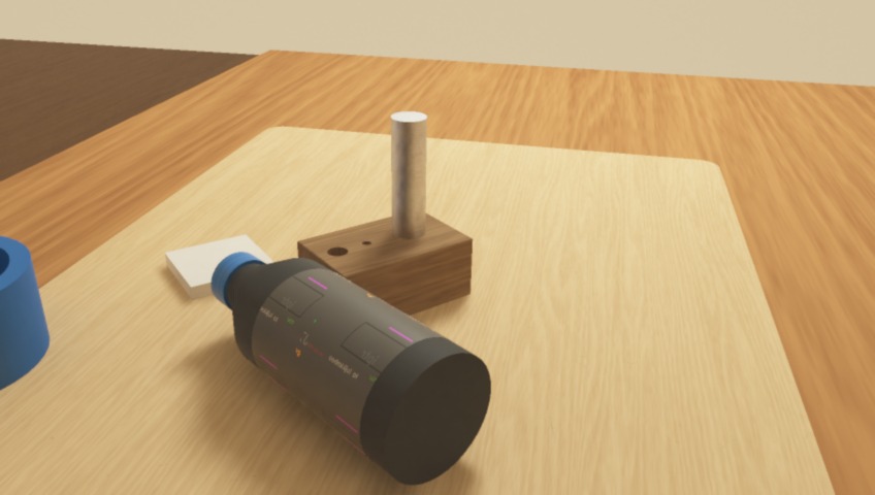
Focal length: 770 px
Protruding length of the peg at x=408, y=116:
0.069 m
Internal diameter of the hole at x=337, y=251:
0.012 m
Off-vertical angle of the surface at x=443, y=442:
0°
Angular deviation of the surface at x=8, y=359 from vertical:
0°
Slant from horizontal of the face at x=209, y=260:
0°
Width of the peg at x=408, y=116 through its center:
0.020 m
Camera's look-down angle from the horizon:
26°
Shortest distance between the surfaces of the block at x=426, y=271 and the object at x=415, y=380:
0.007 m
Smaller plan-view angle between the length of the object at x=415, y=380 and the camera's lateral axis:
47°
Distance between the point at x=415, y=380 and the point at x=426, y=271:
0.148 m
